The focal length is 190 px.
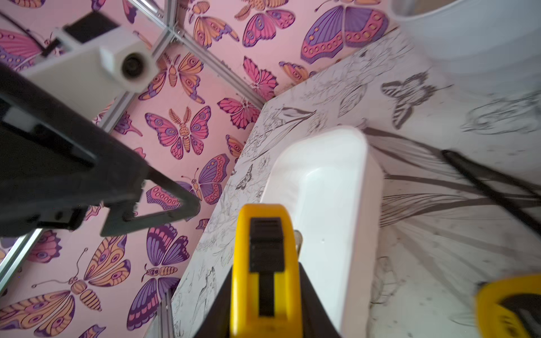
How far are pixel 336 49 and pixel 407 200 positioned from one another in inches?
15.81

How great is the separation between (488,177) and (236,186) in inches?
20.38

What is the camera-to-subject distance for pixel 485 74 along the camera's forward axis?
0.537ft

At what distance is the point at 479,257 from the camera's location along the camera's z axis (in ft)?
0.477

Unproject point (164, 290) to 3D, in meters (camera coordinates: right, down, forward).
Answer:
(-0.343, 0.398, 0.647)

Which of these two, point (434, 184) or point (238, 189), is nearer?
point (434, 184)

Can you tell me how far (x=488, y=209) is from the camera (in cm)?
15.3

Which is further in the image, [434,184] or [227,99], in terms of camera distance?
[227,99]

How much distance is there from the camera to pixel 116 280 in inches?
22.88

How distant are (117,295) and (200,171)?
42.8cm

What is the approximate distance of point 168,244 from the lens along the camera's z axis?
0.651 meters

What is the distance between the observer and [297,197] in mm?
331

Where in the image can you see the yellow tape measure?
(265, 257)

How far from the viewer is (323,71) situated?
48.4cm

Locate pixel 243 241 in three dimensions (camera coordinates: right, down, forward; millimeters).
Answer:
(-9, 28, 74)

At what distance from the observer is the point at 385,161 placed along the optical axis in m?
0.241

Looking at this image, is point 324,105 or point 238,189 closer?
point 324,105

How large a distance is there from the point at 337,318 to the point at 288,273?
113mm
